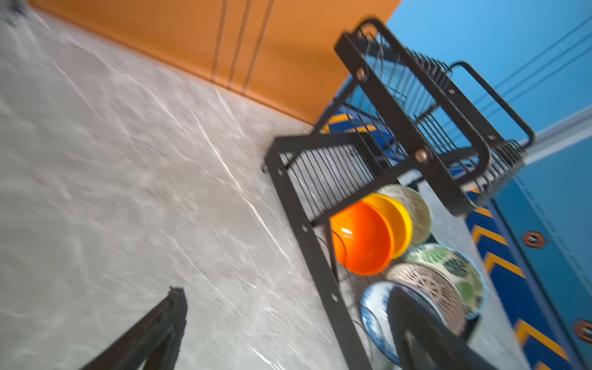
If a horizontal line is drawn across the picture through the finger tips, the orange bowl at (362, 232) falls above it.
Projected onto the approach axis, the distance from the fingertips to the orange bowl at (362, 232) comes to 0.219 m.
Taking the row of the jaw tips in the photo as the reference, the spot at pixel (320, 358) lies below it.
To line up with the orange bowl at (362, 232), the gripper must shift right.
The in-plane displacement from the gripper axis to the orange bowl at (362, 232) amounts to 0.126 m right and 0.144 m down.
